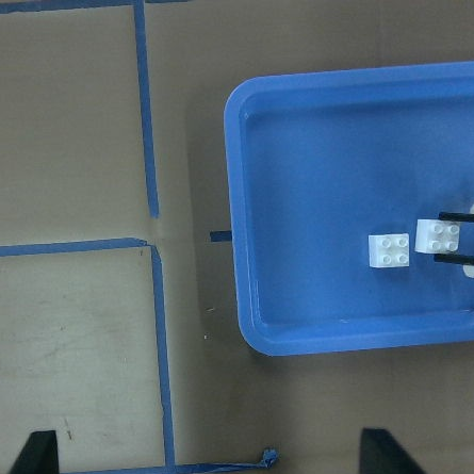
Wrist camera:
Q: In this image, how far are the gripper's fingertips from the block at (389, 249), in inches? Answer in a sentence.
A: The block at (389, 249) lies roughly 15.0 inches from the fingertips.
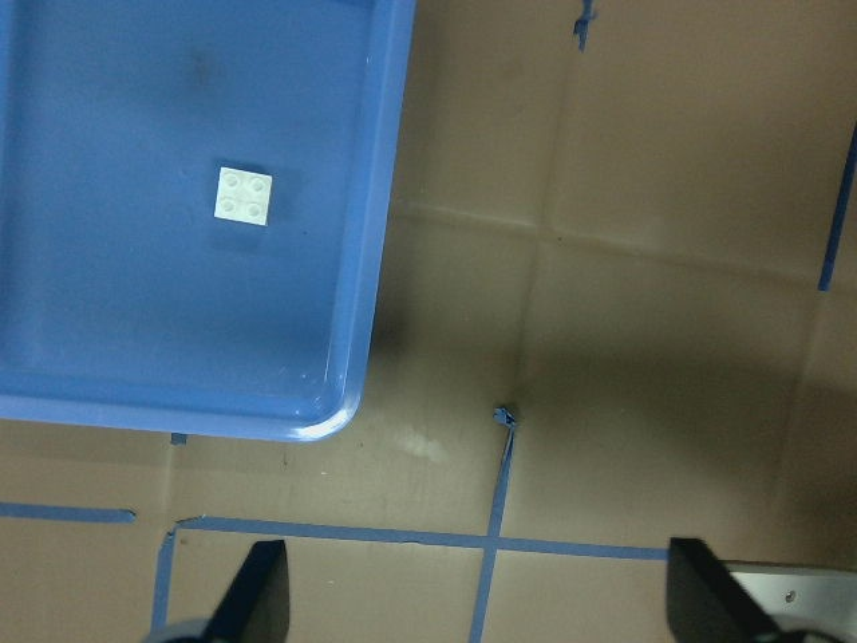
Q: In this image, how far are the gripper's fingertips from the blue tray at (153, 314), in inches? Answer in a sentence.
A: The blue tray at (153, 314) lies roughly 12.8 inches from the fingertips.
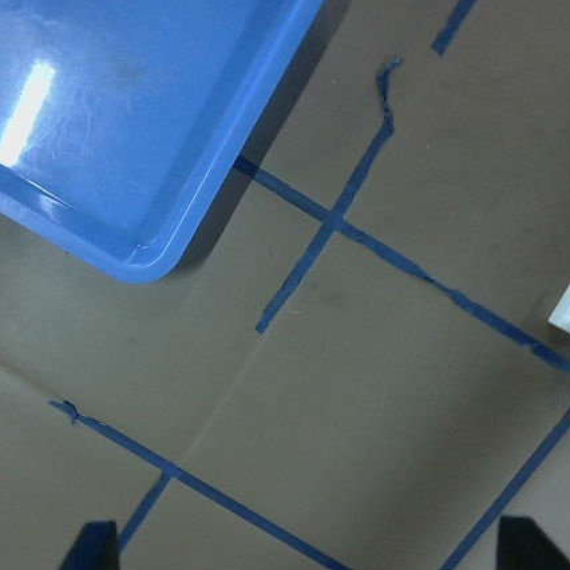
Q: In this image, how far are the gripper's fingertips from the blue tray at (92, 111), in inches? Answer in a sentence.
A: The blue tray at (92, 111) lies roughly 15.0 inches from the fingertips.
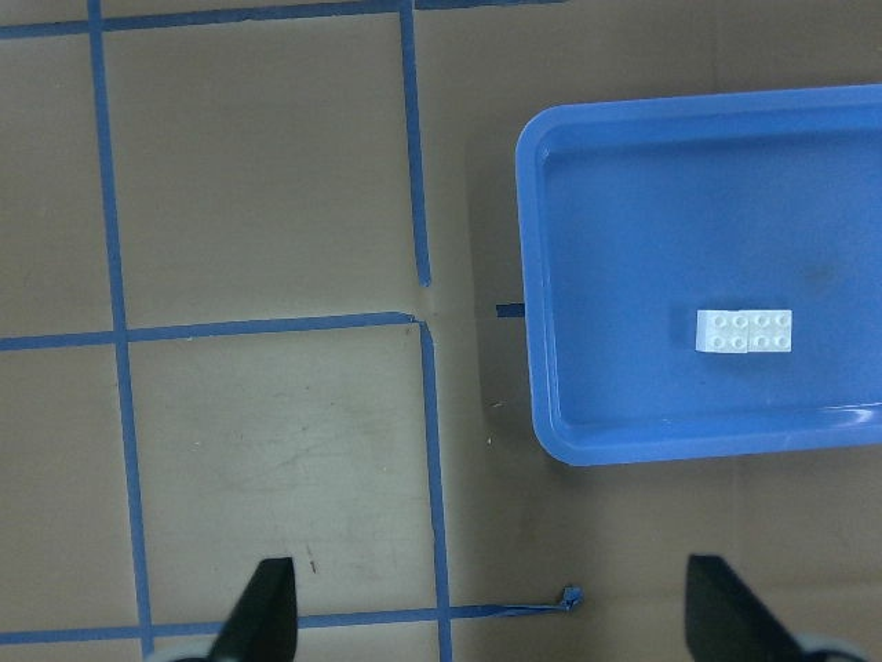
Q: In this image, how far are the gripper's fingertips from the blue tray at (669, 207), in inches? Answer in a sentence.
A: The blue tray at (669, 207) lies roughly 15.9 inches from the fingertips.
